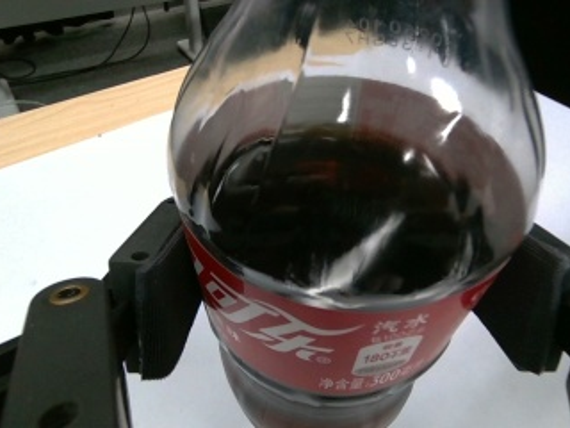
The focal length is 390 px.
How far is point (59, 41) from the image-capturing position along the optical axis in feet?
5.259

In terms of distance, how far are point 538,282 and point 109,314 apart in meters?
0.083

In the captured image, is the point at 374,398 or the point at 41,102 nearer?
the point at 374,398

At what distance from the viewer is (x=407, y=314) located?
63mm

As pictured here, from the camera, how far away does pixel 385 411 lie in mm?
95

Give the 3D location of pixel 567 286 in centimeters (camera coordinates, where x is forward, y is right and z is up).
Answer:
(7.4, 5.6, -1.4)

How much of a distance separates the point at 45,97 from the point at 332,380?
1616mm

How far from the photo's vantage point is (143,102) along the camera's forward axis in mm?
362

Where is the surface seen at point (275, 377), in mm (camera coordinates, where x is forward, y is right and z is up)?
(81, -2, -34)

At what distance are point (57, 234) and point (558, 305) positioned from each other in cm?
25.7

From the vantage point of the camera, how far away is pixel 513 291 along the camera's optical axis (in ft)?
0.276

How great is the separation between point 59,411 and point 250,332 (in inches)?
1.29

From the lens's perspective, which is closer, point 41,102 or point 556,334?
point 556,334

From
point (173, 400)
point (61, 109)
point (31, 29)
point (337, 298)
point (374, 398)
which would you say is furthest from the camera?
point (31, 29)

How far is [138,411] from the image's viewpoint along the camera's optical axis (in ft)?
0.585

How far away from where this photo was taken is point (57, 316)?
0.218 feet

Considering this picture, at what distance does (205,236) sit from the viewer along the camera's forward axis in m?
0.070

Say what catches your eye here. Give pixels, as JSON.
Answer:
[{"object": "bottle", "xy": [351, 222]}]
